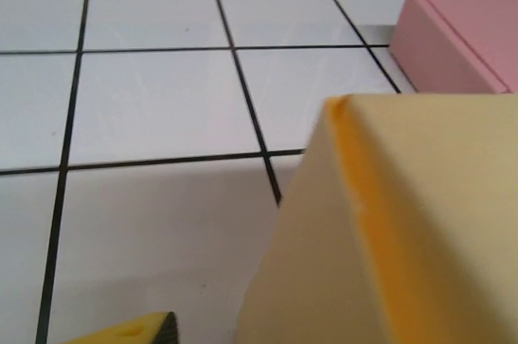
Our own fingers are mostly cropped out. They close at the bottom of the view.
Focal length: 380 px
What side-to-side motion aligns the claw with the pink box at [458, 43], in inches? Answer in a sentence.
Answer: The sideways correction needed to align the end effector with the pink box is 4.7 inches right.
How far does the arm still need to advance before the fingertips are even with the pink box, in inches? Answer in a sentence.
Answer: The axial distance from the jaws to the pink box is 6.0 inches.
